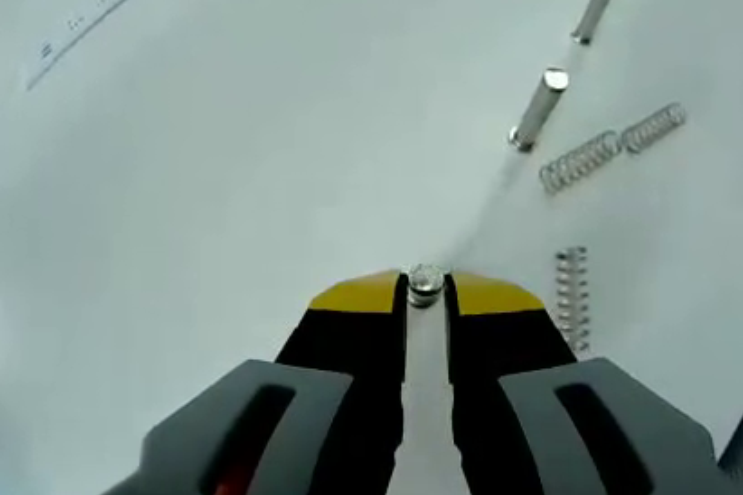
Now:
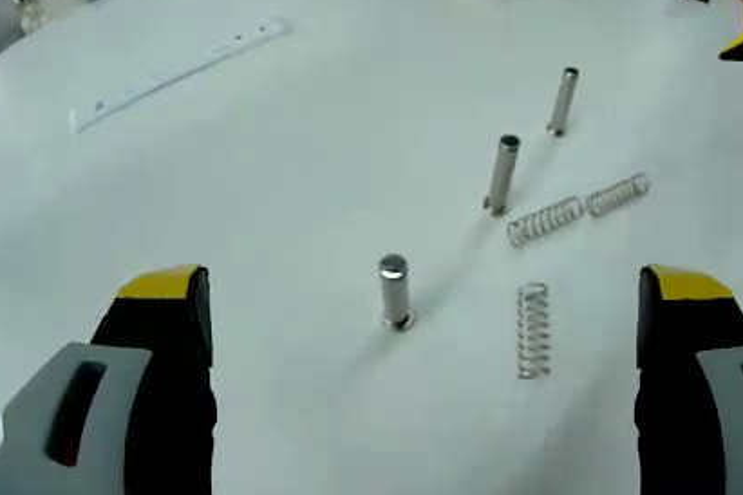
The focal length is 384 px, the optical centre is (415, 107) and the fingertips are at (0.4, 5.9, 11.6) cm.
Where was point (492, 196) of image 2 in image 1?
[523, 132]
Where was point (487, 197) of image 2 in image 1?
[516, 133]
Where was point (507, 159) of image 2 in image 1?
[547, 100]
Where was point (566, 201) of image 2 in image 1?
[602, 136]
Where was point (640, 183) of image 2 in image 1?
[676, 113]
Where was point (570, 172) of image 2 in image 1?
[599, 92]
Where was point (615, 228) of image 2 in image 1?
[652, 168]
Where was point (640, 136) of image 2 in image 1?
[668, 56]
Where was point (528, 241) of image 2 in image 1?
[563, 186]
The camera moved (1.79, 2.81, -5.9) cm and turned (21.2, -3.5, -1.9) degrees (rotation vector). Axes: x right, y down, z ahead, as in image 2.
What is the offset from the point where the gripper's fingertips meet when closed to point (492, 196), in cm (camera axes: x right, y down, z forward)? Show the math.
Match in image 1: (523, 132)
Lens distortion: small
Corrected for the turn = (523, 132) rotated by (-21.2, 3.5, 1.9) degrees = (558, 292)
Disparity in y = 292 - 196 = 96 px
Pixels from centre = 292 - 107 = 185 px
Depth = (focal length * move down - pixels from centre * move ahead) / disparity = (384 * 2.81 - 185 * (-5.9)) / 96 = (1079.04 - (-1091.5)) / 96 = 2170.54 / 96 = 22.6 cm
Right of the camera ≈ 4.7 cm
Down from the camera ≈ 5.4 cm
From the fingertips = (right, down, depth) - fingertips = (4.7, 5.4, 22.6) - (0.4, 5.9, 11.6) = (4.3, -0.5, 11.0) cm
Between the fingers? no
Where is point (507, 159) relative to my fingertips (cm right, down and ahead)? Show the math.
Match in image 1: (547, 100)
Lens distortion: small
Corrected for the turn = (547, 100) rotated by (-21.2, 3.5, 1.9) degrees = (582, 255)
Disparity in y = 255 - 159 = 96 px
Pixels from centre = 255 - 107 = 148 px
Depth = (focal length * move down - pixels from centre * move ahead) / disparity = (384 * 2.81 - 148 * (-5.9)) / 96 = (1079.04 - (-873.2)) / 96 = 1952.24 / 96 = 20.3 cm
Right of the camera = (x - centre x) * depth / focal length = (507 - 415) * 20.3 / 384 = 4.9 cm
Down from the camera = (y - centre y) * depth / focal length = (159 - 107) * 20.3 / 384 = 2.7 cm
From the fingertips = (right, down, depth) - fingertips = (4.9, 2.7, 20.3) - (0.4, 5.9, 11.6) = (4.5, -3.2, 8.7) cm
Between the fingers? no
